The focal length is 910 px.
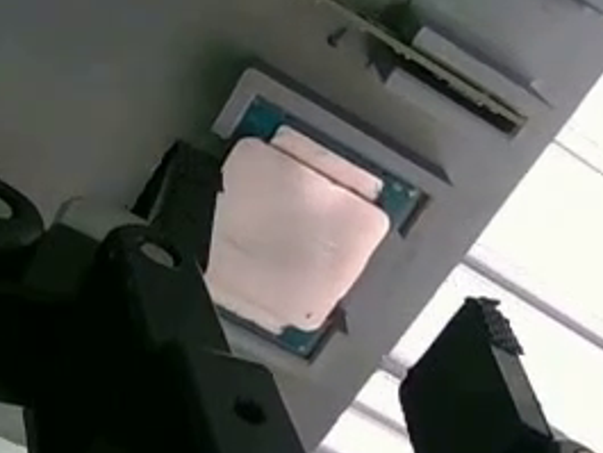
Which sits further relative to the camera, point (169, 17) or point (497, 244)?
point (497, 244)

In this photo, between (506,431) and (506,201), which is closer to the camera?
(506,431)

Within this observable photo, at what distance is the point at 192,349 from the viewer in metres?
0.09

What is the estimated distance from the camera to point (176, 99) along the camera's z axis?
0.724 ft

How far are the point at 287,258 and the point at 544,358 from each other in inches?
3.48

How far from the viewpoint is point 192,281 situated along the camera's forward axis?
111 millimetres

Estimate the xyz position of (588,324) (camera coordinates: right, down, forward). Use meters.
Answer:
(0.081, 0.028, 0.256)

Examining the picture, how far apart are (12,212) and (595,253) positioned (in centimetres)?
17.9

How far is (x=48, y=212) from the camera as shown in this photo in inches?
9.10

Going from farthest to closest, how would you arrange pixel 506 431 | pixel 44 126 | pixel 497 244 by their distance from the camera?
pixel 497 244
pixel 44 126
pixel 506 431

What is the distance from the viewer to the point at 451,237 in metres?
0.24

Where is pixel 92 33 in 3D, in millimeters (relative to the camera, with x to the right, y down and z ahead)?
(-49, -45, 214)

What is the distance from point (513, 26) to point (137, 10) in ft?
0.29

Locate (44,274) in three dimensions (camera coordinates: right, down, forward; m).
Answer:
(-0.031, 0.006, 0.109)

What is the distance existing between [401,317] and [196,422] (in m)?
0.17

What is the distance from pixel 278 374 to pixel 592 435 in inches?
3.93

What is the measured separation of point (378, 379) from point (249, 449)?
0.603 feet

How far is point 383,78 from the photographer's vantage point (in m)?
0.20

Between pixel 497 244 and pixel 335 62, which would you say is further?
pixel 497 244

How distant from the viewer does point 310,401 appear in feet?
0.84

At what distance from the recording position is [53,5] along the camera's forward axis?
21.1 cm

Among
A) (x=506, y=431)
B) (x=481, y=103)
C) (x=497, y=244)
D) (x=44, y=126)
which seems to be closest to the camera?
(x=506, y=431)

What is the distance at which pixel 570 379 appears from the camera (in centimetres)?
26.3
